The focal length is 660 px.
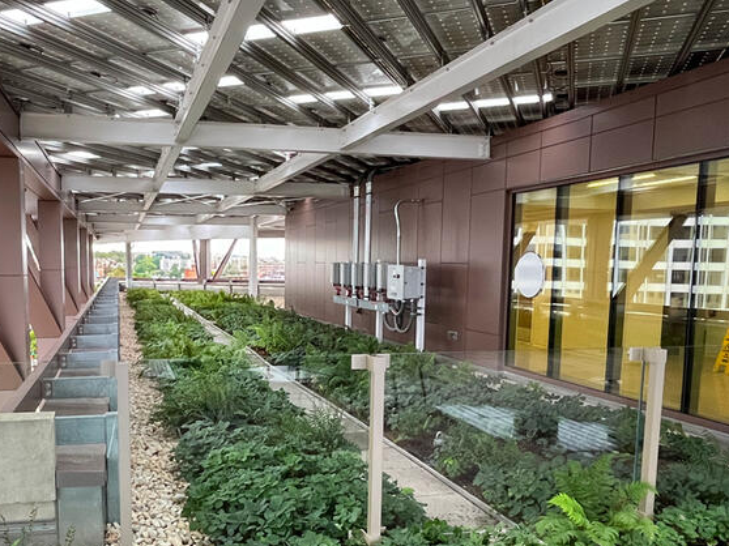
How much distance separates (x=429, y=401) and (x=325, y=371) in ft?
2.80

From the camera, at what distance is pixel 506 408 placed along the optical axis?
16.5ft

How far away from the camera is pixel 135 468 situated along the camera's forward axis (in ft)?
16.9

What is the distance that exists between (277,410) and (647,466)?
270 cm

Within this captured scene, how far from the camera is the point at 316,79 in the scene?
24.9 ft

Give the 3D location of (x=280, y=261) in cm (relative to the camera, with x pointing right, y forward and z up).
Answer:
(-806, 6174, 89)

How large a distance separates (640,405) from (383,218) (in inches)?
429

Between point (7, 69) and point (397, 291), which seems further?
point (397, 291)

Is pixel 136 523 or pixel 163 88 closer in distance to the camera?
pixel 136 523

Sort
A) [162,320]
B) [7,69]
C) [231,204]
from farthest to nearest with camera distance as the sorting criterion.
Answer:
[231,204]
[162,320]
[7,69]

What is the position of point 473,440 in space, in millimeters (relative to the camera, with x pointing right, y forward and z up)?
(790, 4971, -1261)

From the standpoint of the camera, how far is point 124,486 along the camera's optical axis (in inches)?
137

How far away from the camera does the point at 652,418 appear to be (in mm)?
4672

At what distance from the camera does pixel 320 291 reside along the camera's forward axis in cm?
1940

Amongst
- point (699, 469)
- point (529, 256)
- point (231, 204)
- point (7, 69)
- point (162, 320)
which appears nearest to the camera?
point (699, 469)

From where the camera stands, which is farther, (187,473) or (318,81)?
(318,81)

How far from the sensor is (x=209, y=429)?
5.33 meters

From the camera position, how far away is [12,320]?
772 cm

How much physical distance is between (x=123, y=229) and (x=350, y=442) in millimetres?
30064

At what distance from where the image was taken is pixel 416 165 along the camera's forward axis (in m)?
13.7

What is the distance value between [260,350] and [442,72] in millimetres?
5939

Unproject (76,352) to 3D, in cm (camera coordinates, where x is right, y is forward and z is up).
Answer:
(-214, 464, -58)

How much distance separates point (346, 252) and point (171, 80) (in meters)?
10.6
